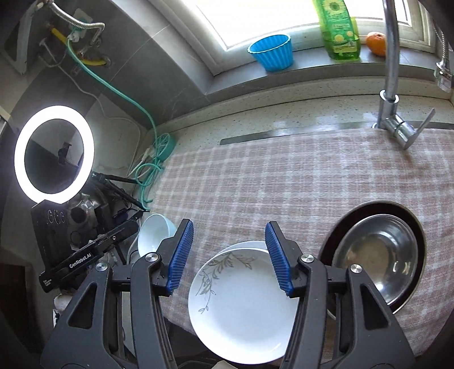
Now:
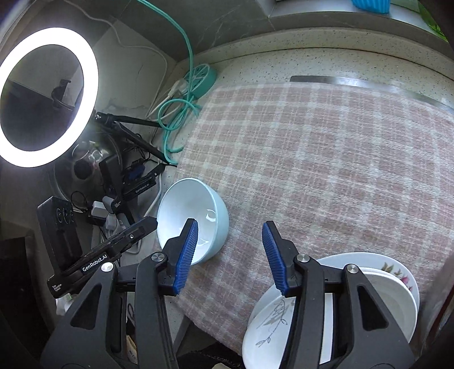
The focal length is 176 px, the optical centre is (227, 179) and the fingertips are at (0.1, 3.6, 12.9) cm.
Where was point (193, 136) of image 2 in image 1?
[159, 190]
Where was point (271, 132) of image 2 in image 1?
[202, 182]
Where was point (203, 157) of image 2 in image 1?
[166, 203]
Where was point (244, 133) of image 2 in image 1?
[188, 185]
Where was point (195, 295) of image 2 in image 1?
[177, 302]
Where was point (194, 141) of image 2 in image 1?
[160, 193]
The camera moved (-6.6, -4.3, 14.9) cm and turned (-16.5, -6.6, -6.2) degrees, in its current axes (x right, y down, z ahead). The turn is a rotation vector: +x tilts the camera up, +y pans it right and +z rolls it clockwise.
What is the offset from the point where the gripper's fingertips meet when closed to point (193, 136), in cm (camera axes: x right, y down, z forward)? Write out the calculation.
Same point in image 1: (159, 190)
Lens distortion: too large to triangulate
Estimated depth ~ 31.1 cm
Right of the camera ~ -6.3 cm
Down from the camera ~ -7.9 cm
Offset = (right, down, depth) - fingertips = (-6.3, -7.9, 31.1) - (0.1, 3.6, 12.9) = (-6.4, -11.5, 18.2) cm
Between the fingers? no
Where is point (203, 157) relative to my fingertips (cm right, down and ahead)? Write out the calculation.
Same point in image 1: (166, 203)
Lens distortion: too large to triangulate
Estimated depth ~ 29.2 cm
Right of the camera = (x - centre x) * depth / focal length = (203 - 227) * 29.2 / 176 = -4.0 cm
Down from the camera = (y - centre y) * depth / focal length = (157 - 179) * 29.2 / 176 = -3.6 cm
Offset = (right, down, depth) - fingertips = (-4.0, -3.6, 29.2) - (0.1, 3.6, 12.9) = (-4.1, -7.2, 16.3) cm
Between the fingers? no
